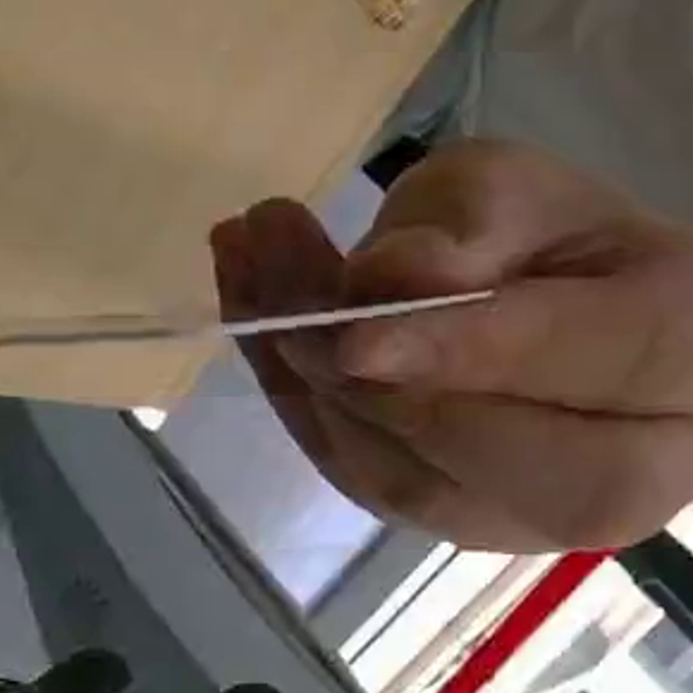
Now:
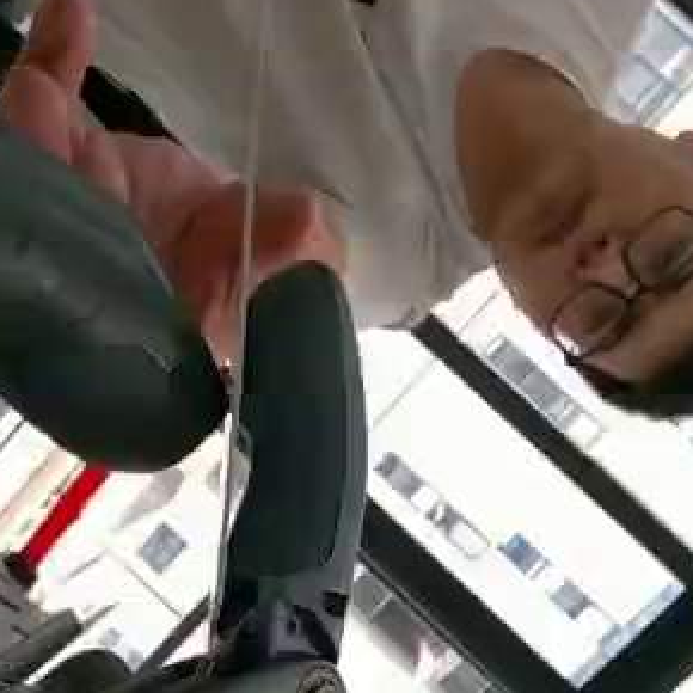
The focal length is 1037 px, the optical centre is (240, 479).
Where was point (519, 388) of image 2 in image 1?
out of view
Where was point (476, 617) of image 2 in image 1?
out of view
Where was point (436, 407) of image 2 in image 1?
out of view
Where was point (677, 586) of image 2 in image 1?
out of view
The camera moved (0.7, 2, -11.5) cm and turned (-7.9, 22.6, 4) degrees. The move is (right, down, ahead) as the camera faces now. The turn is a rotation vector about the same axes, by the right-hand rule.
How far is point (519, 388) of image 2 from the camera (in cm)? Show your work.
Same point in image 1: out of view, so can't triangulate
Depth by eye: about 353.3 cm
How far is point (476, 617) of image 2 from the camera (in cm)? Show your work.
Same point in image 1: out of view, so can't triangulate
Depth by eye: about 361.9 cm
